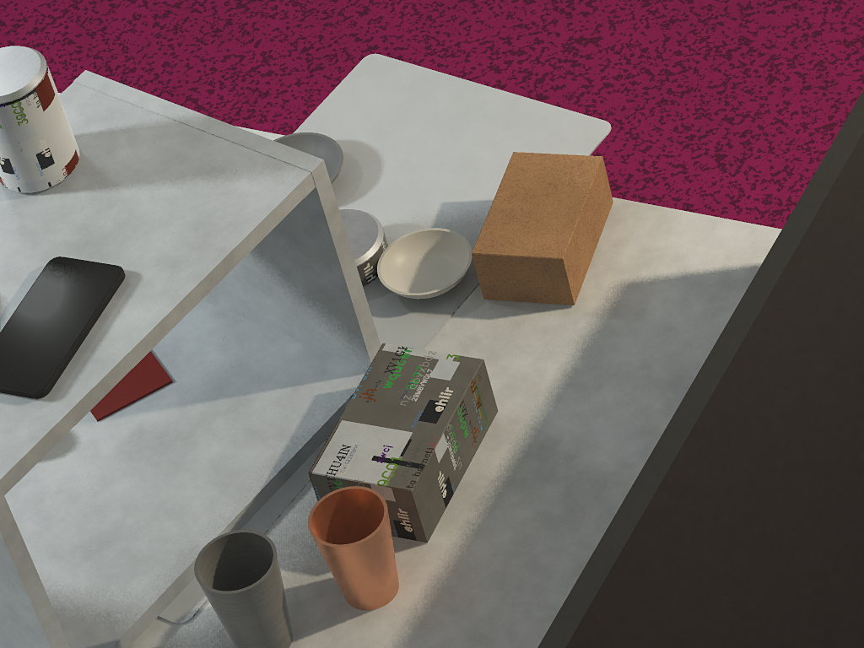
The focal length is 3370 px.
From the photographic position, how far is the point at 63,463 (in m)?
3.01

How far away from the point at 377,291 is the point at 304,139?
0.734 ft

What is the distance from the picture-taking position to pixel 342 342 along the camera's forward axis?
3011 millimetres

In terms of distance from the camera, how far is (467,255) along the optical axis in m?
3.09

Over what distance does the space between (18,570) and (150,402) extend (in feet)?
1.20

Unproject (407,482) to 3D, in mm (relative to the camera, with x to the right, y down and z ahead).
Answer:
(-21, 133, 2837)

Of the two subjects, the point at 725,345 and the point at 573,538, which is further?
the point at 573,538

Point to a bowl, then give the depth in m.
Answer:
(424, 262), 3.120 m

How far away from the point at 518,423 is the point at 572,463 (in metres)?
0.07

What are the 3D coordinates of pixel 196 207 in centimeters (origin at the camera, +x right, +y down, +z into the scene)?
(-19.9, -9.9, 284.5)

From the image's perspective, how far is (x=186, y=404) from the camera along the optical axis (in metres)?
3.03

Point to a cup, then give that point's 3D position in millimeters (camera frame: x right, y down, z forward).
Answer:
[245, 589], at (-151, 216, 2740)

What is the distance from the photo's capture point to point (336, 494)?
9.222ft

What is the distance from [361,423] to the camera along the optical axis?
2.90 meters

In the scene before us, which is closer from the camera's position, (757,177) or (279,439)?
(279,439)

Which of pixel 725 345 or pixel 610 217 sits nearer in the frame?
pixel 725 345

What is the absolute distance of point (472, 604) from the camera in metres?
2.81

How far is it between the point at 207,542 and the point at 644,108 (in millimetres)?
1413

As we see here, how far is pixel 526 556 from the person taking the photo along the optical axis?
2.84m
